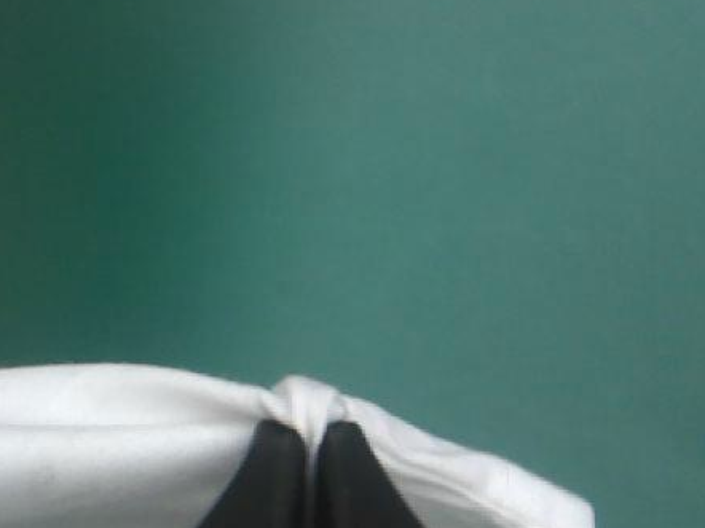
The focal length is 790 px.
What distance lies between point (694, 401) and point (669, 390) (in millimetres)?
13

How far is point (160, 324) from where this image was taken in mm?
444

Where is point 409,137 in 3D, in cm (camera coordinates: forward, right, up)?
(47.7, 3.4, 7.6)

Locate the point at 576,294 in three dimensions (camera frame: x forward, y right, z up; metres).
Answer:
(0.443, 0.122, -0.017)

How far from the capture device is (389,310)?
1.454 ft

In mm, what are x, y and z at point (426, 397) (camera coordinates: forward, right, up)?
(427, 40, -72)

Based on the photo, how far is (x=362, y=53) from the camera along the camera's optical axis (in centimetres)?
49.7

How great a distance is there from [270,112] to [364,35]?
7.8 centimetres

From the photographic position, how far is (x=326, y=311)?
0.443 metres

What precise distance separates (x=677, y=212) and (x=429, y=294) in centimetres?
14.5

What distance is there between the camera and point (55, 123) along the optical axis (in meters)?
0.486

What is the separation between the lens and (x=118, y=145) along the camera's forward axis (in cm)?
48.1

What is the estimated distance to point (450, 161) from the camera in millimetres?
471

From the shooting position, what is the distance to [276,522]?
0.286 ft

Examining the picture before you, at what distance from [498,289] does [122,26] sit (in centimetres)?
29.3

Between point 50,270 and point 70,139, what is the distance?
86 millimetres

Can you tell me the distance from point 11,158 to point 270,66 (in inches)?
6.73

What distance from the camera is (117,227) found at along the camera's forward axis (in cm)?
46.5
